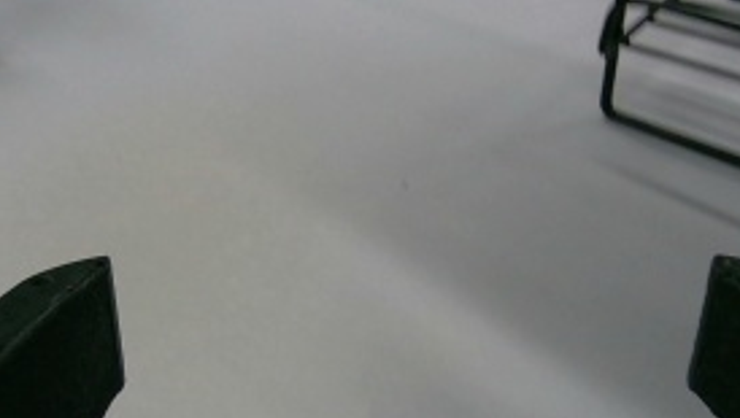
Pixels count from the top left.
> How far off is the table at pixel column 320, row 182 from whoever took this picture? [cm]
The camera is 23.3 cm from the table at pixel column 320, row 182.
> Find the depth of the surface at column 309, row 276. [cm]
It's roughly 20.0 cm from the lens.
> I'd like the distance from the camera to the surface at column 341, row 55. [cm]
Roughly 29.6 cm.
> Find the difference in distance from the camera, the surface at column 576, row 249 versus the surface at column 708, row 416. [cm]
The surface at column 576, row 249 sits 4.3 cm further back.
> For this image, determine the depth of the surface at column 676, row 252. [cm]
I'd say 18.6 cm.
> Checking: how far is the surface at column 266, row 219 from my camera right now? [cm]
Looks like 22.2 cm.
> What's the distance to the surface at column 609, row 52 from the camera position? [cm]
It's about 20.9 cm away.
